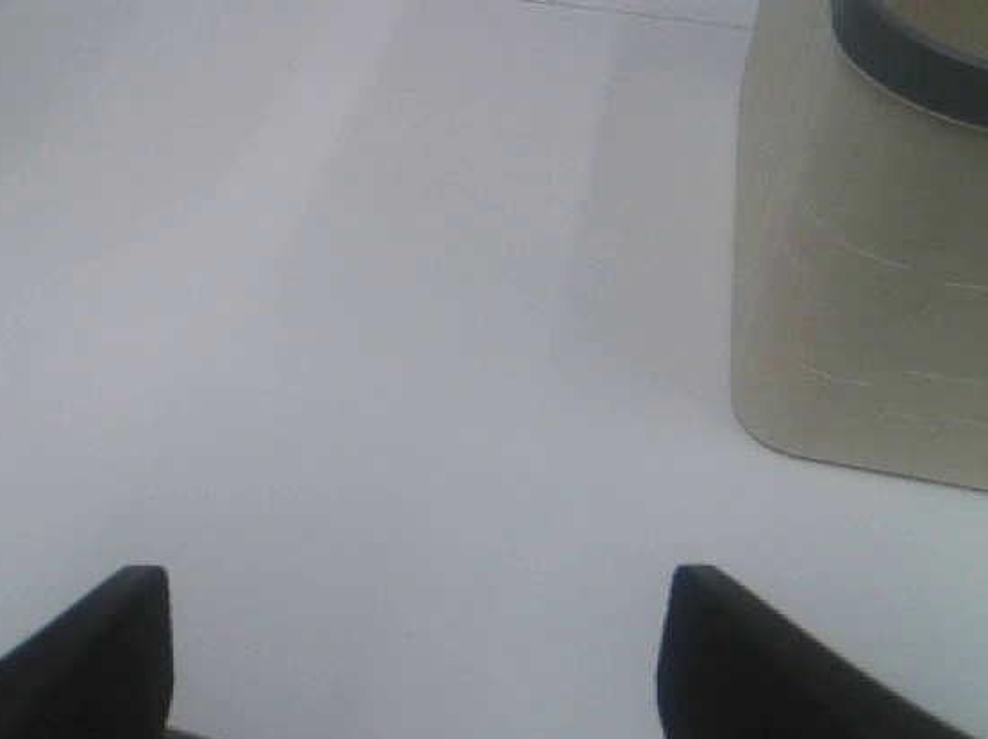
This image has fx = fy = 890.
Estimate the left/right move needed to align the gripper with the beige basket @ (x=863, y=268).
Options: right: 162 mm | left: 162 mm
right: 162 mm
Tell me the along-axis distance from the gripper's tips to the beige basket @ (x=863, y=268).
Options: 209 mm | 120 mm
209 mm
